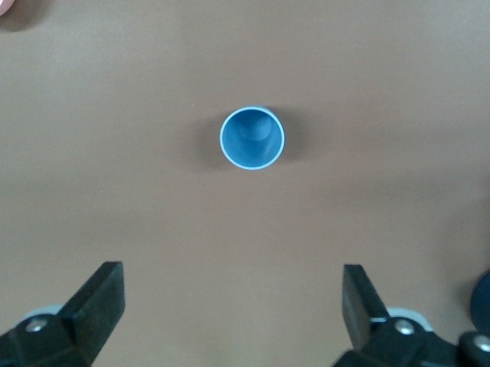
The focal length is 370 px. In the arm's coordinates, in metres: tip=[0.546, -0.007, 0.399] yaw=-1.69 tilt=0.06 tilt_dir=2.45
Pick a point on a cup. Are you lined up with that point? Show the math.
Cup: pixel (251, 132)
Where the gripper would land: (260, 134)
Error right in the picture: about -0.013 m
Error up in the picture: about 0.004 m
Picture right, in the arm's axes = (cos(yaw), sin(yaw)) = (cos(-1.69), sin(-1.69)) = (-0.119, -0.993)
Picture up, in the arm's axes = (-sin(yaw), cos(yaw)) = (0.993, -0.119)
Move = error right * picture right + error up * picture up = -0.013 * (-0.119, -0.993) + 0.004 * (0.993, -0.119) = (0.006, 0.012) m
New position = tip + move = (0.546, -0.007) + (0.006, 0.012) = (0.552, 0.005) m
Length of the move = sqrt(0.006^2 + 0.012^2) = 0.013 m
Lined up (within 0.02 m)? 0.013 < 0.02, so yes
